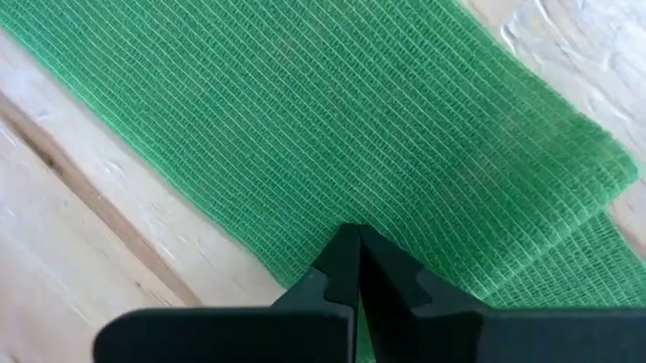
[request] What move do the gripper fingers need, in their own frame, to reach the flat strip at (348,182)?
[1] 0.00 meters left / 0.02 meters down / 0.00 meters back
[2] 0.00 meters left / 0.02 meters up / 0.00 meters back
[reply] 2
